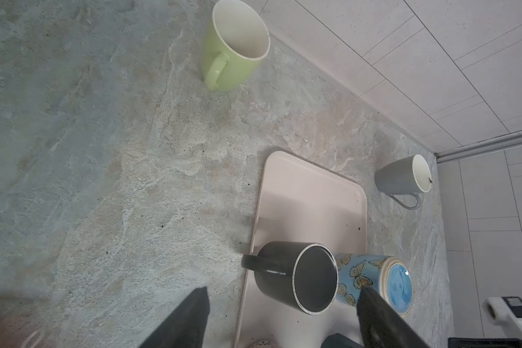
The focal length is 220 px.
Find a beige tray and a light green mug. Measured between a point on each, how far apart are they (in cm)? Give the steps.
Beige tray: pixel (312, 204), depth ≈ 43.0 cm
Light green mug: pixel (238, 35), depth ≈ 33.4 cm
Gap in the image plane ≈ 28.3 cm
Depth gap = 43.0 − 33.4 = 9.6 cm
Straight-line distance = √(gap in the image plane² + depth gap²) = √(28.3² + 9.6²) = 29.9 cm
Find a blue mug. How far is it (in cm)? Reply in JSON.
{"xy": [381, 271], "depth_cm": 33.7}
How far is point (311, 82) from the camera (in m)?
0.507
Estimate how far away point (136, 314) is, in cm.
25.4
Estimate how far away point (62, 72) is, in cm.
26.1
